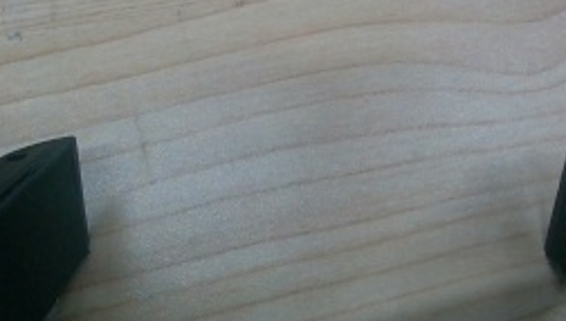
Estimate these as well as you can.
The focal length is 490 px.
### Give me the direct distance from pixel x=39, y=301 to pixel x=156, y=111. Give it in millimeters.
~51 mm

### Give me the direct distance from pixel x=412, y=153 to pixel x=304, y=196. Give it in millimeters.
~26 mm

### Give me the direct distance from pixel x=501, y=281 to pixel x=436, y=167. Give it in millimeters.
~26 mm

